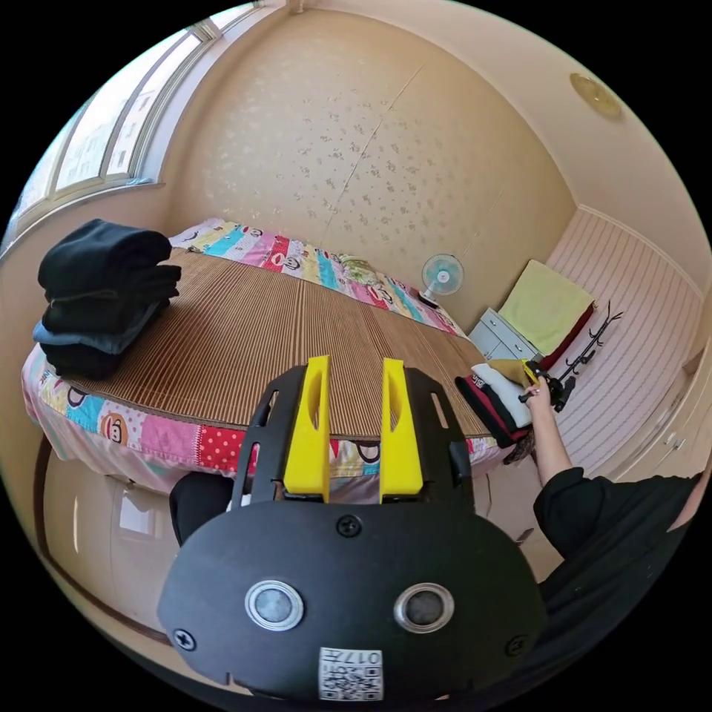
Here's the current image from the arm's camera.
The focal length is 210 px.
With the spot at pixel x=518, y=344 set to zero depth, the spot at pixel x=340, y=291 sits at -3 ft.
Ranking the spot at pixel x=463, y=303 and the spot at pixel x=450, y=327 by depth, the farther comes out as the spot at pixel x=463, y=303.
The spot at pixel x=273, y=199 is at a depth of 5 ft.
